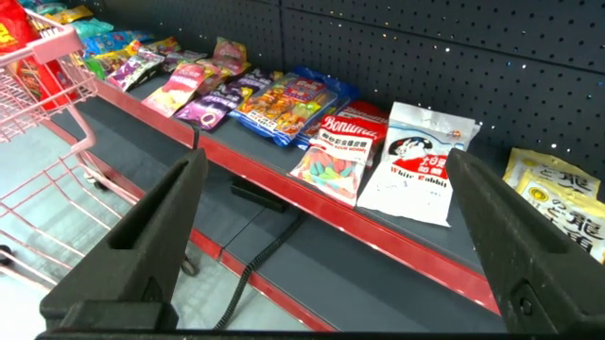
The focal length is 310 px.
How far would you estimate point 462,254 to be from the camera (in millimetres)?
443

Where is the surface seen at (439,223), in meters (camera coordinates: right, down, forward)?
(0.205, 0.078, 0.470)

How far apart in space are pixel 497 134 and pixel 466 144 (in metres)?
0.120

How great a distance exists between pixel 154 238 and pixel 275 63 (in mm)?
797

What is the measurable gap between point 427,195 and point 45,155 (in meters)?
1.584

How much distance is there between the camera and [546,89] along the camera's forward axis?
513mm

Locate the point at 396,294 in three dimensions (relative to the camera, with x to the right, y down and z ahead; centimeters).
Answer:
(24.5, 32.1, 81.8)

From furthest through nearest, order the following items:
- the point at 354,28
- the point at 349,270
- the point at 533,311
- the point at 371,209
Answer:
the point at 349,270 > the point at 354,28 > the point at 371,209 > the point at 533,311

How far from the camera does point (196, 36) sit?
93.4 centimetres

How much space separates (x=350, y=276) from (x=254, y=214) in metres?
0.352

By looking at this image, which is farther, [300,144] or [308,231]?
[308,231]

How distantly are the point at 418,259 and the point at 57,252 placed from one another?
117.5cm

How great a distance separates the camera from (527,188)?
0.489m

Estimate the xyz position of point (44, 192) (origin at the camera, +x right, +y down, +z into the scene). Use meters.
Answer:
(-1.028, 0.079, 1.231)

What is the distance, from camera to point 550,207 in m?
0.469

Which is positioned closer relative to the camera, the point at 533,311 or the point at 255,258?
the point at 533,311

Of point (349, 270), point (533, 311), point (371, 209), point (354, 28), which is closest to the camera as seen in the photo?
point (533, 311)

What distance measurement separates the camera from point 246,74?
825 mm

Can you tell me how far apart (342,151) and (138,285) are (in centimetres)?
49.6

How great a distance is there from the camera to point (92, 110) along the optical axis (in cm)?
135.6

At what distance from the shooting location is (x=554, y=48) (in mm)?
476

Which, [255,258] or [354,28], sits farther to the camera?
[255,258]

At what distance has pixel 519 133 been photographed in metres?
0.578
